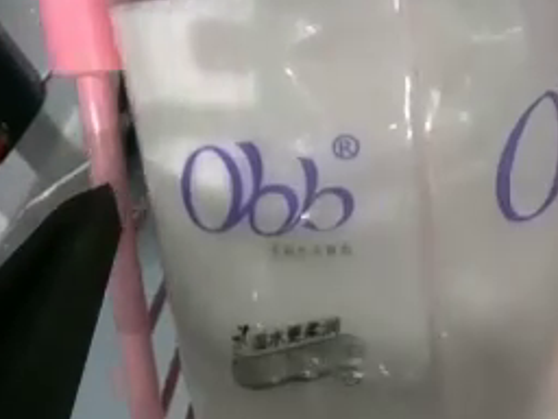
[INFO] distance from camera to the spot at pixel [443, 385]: 11.7 cm
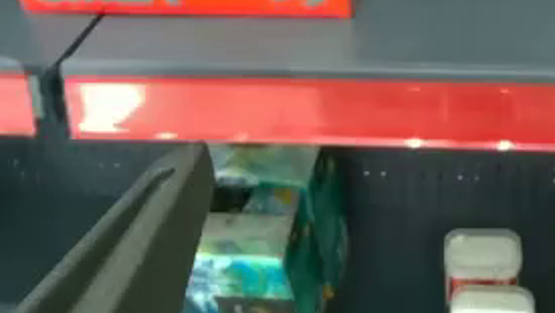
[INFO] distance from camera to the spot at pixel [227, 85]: 44.7 cm
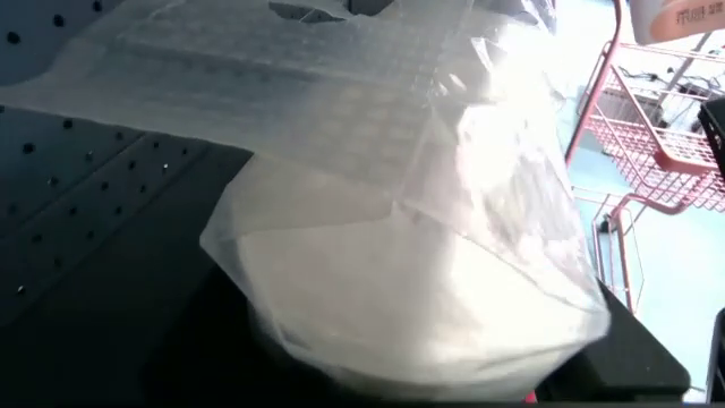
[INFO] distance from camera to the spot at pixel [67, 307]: 23.9 cm
